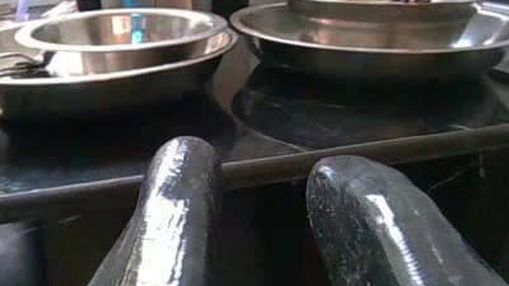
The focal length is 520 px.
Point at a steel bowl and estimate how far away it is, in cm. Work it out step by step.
Position in the image: (373, 22)
Edges: (291, 11), (476, 11)
Size in the image = 476 - 291 = 185 px
True size ~ 11.6 cm
Distance from the camera = focal length * true size / size in the image = 520 * 11.6 / 185 = 32.6 cm
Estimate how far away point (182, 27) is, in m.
0.352
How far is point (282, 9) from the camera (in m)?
0.425
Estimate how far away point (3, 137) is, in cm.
27.9
